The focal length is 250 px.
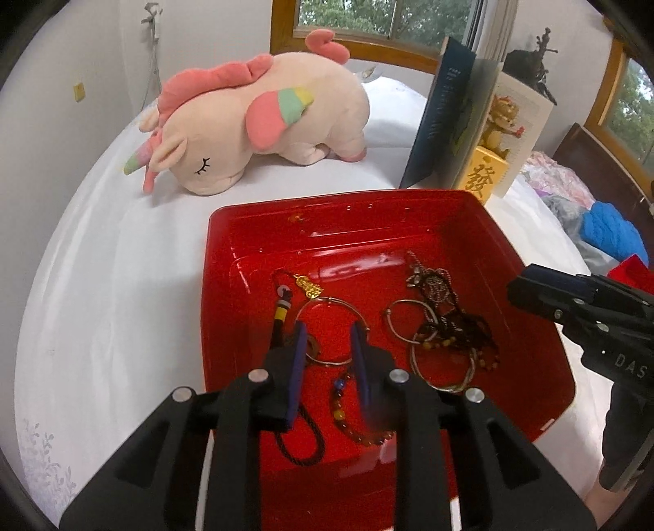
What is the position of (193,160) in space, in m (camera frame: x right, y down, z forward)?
(-0.138, -0.111, 0.215)

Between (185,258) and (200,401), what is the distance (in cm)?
19.6

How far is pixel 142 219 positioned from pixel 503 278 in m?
0.412

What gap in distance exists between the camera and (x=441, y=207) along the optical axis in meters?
0.235

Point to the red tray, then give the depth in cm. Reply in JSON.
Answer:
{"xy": [531, 327], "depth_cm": 16.3}

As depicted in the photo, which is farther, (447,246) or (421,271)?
(447,246)

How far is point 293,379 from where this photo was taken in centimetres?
8.2

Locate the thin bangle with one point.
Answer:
(332,332)

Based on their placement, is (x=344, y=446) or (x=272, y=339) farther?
(x=272, y=339)

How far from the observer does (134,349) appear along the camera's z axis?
16.8 centimetres

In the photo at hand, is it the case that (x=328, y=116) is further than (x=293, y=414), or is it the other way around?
(x=328, y=116)

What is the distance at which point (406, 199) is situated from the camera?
0.219 meters

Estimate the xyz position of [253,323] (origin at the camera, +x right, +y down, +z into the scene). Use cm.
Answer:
(-6.1, 4.5, 19.8)

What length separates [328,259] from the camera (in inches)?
9.47

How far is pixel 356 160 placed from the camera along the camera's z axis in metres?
0.345

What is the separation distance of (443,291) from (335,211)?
0.129m

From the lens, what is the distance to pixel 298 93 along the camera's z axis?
215mm

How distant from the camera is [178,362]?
0.170 m

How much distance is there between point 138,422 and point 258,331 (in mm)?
140
